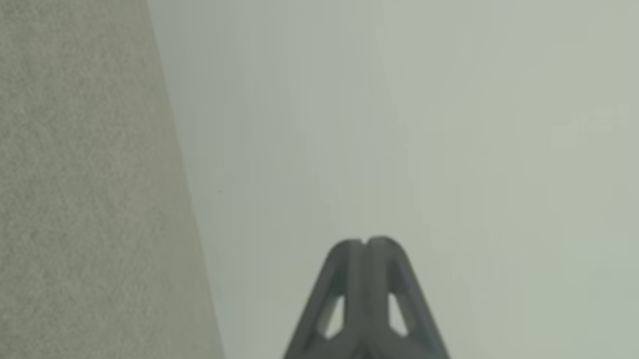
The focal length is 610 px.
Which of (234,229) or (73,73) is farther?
(234,229)

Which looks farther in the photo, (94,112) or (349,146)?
(349,146)

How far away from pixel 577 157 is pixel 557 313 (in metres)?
0.24

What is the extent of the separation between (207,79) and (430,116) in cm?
23.3

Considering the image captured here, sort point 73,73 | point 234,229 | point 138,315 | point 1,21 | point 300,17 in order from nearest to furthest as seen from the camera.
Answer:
1. point 1,21
2. point 73,73
3. point 138,315
4. point 300,17
5. point 234,229

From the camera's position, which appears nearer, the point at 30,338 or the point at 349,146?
the point at 30,338

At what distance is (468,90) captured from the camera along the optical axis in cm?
62.0

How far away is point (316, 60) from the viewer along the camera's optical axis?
61.9 centimetres

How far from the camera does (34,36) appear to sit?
24.9 cm

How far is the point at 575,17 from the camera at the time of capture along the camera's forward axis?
570mm

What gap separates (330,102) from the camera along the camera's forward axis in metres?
0.64

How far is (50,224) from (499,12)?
46.2cm

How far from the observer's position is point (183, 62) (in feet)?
2.08

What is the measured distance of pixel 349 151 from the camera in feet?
2.21

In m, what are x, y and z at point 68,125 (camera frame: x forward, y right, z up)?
(0.274, -0.107, 0.023)

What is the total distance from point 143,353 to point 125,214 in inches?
3.06

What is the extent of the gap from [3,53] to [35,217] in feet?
0.20

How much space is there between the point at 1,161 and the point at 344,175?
0.48 m

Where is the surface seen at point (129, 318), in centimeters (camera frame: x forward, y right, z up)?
(32.1, -9.8, -7.2)

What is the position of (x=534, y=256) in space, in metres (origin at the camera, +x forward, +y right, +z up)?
(0.728, 0.266, -0.096)

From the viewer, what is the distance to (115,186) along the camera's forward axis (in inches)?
12.41

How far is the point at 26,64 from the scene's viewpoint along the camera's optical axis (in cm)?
24.5

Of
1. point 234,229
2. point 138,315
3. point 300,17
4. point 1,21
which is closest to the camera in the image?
point 1,21
